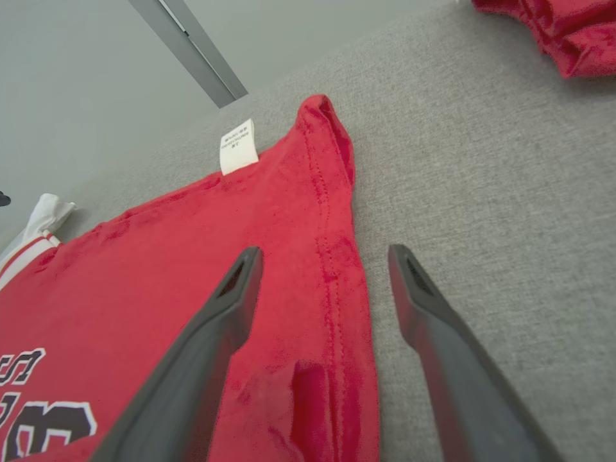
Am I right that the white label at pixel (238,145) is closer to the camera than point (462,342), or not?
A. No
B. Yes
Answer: A. No
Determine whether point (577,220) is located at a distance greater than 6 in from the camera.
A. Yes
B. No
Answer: B. No
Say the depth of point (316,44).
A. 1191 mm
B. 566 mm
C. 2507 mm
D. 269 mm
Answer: B. 566 mm
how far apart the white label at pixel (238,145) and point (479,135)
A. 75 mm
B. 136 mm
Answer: B. 136 mm
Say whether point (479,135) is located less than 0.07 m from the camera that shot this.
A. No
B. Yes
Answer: A. No
